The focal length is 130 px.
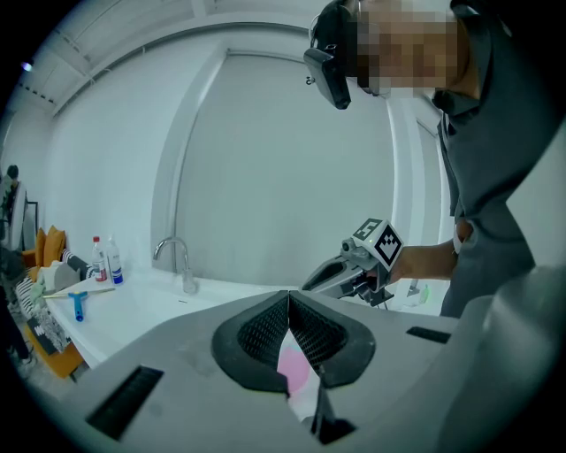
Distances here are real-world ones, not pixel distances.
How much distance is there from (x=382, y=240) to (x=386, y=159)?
1.10 m

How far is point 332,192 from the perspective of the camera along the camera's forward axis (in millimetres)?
794

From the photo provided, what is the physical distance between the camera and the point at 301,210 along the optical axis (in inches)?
30.44

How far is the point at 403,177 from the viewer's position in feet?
2.65

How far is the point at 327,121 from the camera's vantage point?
0.76 meters

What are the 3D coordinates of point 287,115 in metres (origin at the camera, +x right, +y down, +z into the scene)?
(0.024, -0.721, 0.716)

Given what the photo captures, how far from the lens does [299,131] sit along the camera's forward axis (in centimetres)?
73.5

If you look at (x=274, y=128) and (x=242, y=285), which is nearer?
(x=242, y=285)

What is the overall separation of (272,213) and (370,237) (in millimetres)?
600

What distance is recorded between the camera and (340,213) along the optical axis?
2.664ft

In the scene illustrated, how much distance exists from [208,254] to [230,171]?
0.50m

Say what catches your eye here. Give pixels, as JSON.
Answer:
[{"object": "bottle", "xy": [295, 372]}, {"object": "blue brush", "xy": [79, 306]}]

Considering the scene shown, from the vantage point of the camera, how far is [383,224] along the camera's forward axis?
188mm

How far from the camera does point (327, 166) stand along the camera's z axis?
77.7cm

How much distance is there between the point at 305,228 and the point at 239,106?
0.90m

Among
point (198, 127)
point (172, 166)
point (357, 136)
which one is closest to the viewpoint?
point (172, 166)

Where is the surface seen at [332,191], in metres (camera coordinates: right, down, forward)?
(0.305, -0.221, 0.794)
